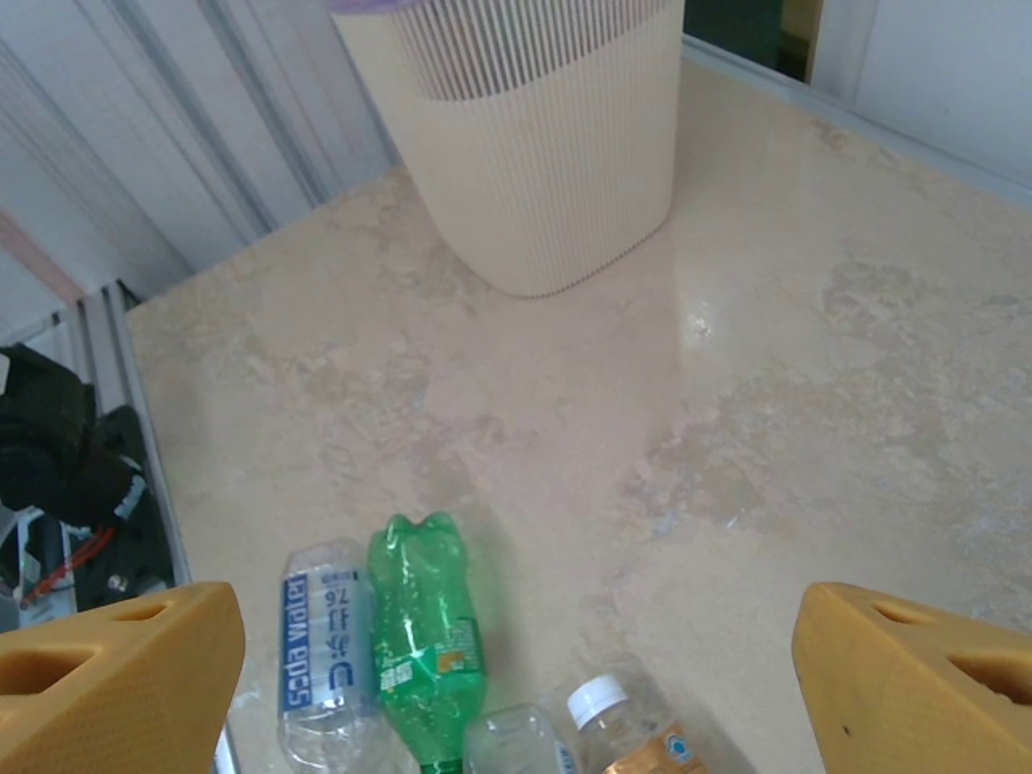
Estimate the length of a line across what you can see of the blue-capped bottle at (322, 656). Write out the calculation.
Physical size ≈ 5.1 cm
Edge pixels: (281, 659), (371, 653)
Apparent size = √((371 - 281)² + (659 - 653)²) = 90 px
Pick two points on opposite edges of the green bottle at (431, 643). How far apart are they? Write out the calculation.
Physical size ≈ 6.0 cm
Edge pixels: (374, 650), (479, 638)
Apparent size = √((479 - 374)² + (650 - 638)²) = 106 px
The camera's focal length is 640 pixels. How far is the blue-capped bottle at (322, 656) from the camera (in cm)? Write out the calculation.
Distance = focal length · physical size / apparent size = 640 · 5.1 / 90 = 36.3 cm
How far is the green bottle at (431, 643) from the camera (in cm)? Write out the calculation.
Distance = focal length · physical size / apparent size = 640 · 6.0 / 106 = 36.2 cm
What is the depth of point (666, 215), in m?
0.582
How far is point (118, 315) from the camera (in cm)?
69.4
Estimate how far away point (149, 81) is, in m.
0.634
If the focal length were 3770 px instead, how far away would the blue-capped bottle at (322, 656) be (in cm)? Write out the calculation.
Distance = focal length · physical size / apparent size = 3770 · 5.1 / 90 = 213.6 cm
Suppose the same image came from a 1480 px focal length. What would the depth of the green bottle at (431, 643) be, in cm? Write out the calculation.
Distance = focal length · physical size / apparent size = 1480 · 6.0 / 106 = 83.8 cm
